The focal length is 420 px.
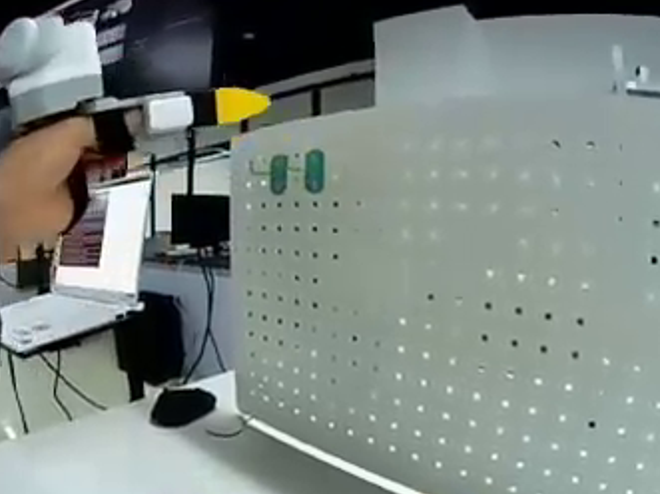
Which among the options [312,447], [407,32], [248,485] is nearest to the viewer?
[248,485]

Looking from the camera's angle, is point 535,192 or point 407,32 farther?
point 407,32

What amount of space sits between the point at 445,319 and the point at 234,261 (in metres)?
0.28

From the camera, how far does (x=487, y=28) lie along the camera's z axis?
2.62 meters

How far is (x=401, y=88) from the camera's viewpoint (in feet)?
9.81

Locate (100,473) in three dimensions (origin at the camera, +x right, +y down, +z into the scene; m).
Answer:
(-0.254, 0.241, 0.364)

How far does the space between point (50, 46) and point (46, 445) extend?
461 millimetres

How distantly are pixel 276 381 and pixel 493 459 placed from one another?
26.6 centimetres

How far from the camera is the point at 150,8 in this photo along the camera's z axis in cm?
61.7

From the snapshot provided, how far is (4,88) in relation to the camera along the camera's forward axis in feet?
0.67

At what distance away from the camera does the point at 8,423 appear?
67.21 inches

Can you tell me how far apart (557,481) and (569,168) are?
24.7cm

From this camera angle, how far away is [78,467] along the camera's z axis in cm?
36.8

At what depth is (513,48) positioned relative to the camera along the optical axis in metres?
2.53

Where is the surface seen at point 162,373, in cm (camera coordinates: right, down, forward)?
(-109.4, 80.5, 250.4)

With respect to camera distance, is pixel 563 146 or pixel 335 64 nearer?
pixel 563 146

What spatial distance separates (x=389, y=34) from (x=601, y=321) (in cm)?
327.0

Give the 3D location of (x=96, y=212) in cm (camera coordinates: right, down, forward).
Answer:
(-48.1, -8.7, 78.2)

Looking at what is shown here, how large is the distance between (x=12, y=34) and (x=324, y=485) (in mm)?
473

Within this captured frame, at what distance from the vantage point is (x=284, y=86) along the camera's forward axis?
4318mm

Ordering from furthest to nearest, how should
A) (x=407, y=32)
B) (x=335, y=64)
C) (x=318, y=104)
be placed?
(x=318, y=104)
(x=335, y=64)
(x=407, y=32)

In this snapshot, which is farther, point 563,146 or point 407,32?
point 407,32

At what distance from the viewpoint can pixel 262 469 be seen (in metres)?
0.41
